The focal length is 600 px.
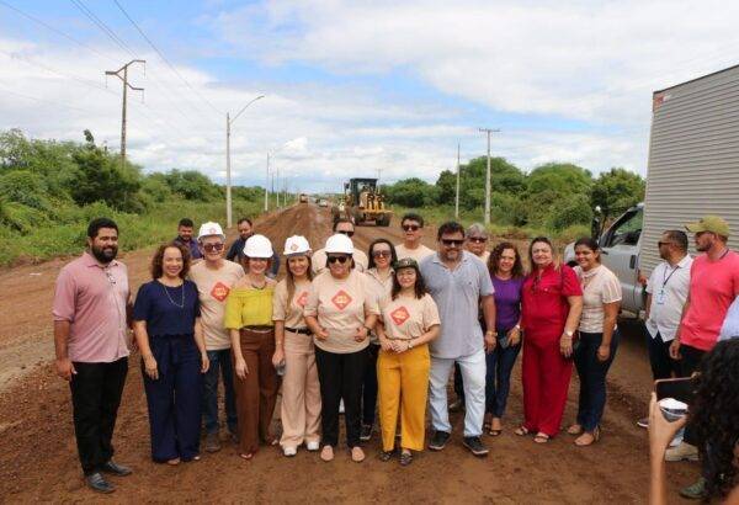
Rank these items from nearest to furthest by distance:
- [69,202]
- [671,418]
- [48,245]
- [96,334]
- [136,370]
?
[671,418], [96,334], [136,370], [48,245], [69,202]

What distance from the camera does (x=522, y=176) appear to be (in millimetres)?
66000

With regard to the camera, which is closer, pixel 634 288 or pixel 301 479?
pixel 301 479

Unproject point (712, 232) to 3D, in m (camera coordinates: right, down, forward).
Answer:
(2.53, -0.15, 4.45)

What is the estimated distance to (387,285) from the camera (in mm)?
4707

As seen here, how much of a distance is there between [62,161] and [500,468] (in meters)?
30.3

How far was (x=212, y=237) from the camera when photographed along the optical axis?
4.85 meters

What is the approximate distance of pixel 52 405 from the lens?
5727 mm

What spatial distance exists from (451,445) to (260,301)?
194 cm

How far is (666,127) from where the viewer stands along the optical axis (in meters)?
6.67

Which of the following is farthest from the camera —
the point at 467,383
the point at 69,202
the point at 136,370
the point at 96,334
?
the point at 69,202

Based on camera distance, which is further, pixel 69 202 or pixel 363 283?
pixel 69 202

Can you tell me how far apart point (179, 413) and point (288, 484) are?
40.6 inches

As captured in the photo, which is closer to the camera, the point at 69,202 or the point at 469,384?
the point at 469,384

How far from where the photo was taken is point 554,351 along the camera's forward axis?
4.92 m

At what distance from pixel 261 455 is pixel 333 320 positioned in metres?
1.24

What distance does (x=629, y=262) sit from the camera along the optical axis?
25.6ft

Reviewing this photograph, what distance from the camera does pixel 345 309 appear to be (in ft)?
14.6

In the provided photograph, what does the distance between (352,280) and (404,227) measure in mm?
842

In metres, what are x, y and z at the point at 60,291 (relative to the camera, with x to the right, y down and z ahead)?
(-2.02, 0.25, 3.94)

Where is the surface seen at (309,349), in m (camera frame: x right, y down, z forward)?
(-0.47, 0.76, 4.75)

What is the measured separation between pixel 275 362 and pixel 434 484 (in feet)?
4.87

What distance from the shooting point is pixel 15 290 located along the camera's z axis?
12.7 meters
